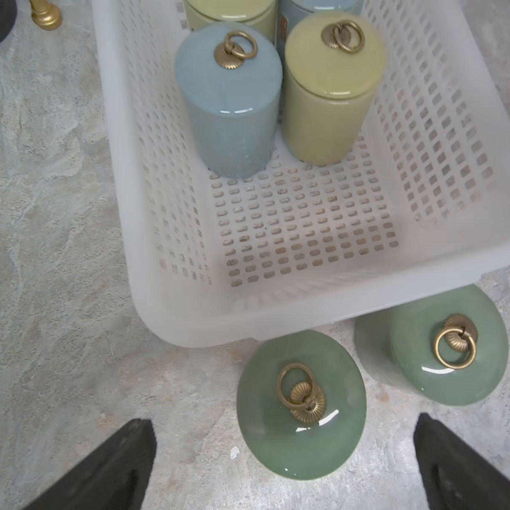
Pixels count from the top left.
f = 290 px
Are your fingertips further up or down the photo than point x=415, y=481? up
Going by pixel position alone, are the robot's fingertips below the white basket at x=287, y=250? yes
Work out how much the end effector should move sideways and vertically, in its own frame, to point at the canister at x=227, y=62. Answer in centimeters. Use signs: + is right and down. (-4.2, -11.7)
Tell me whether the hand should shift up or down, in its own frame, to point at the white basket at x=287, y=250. down
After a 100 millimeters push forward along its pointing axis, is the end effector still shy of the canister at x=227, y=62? yes
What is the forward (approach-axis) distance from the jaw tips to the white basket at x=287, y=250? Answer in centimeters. 18.7
